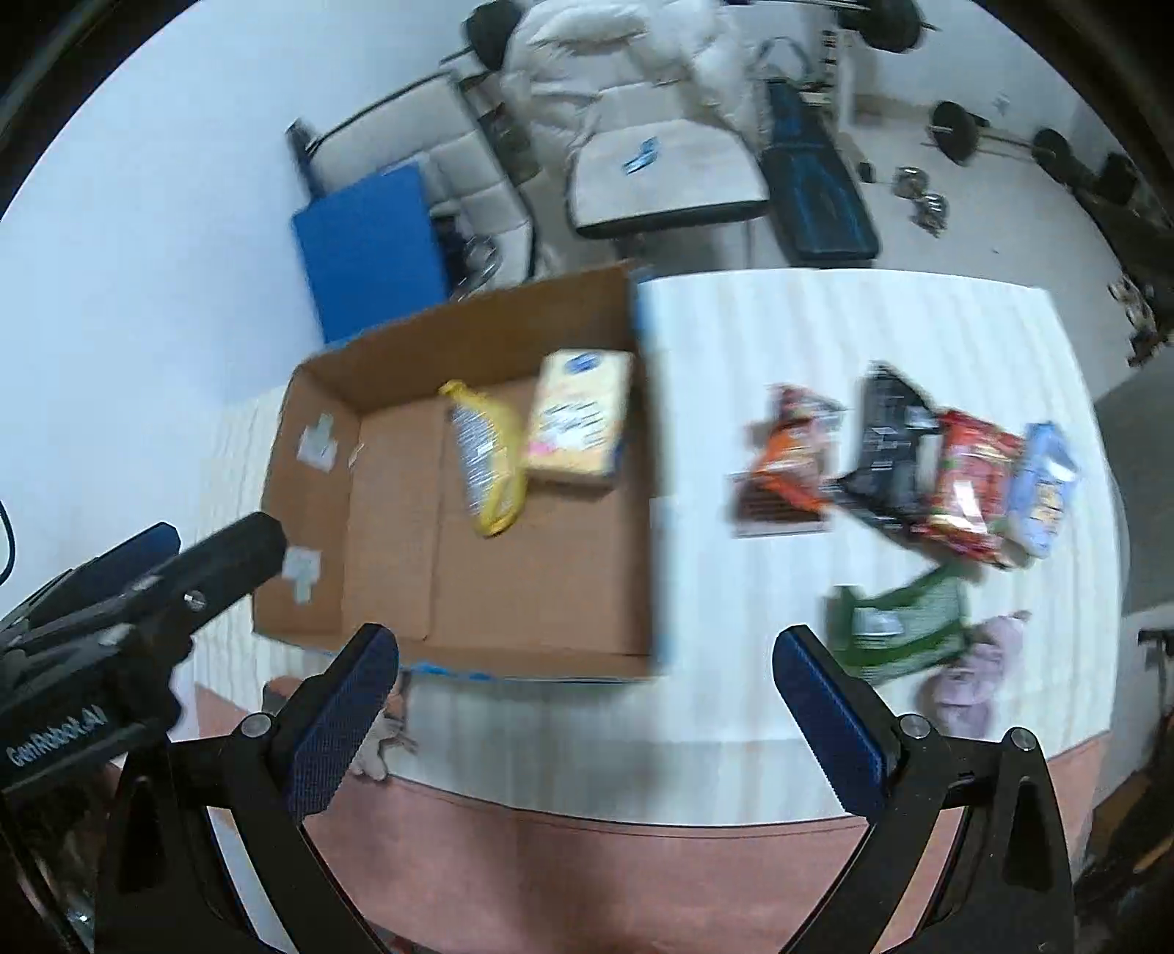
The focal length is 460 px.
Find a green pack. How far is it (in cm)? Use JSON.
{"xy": [896, 628], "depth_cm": 22.7}
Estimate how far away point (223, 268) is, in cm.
52.1
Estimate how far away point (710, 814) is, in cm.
26.1
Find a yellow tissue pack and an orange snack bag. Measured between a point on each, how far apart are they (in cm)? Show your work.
Yellow tissue pack: at (580, 423), depth ~ 30.0 cm
Orange snack bag: at (793, 456), depth ~ 26.4 cm
Offset across the image ~ 13.6 cm
Depth offset = 30.0 - 26.4 = 3.6 cm
Distance = sqrt(offset across the image**2 + depth offset**2) = sqrt(13.6**2 + 3.6**2) = 14.1 cm
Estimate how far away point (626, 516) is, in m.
0.32
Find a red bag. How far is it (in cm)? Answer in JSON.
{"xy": [969, 492], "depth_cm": 23.3}
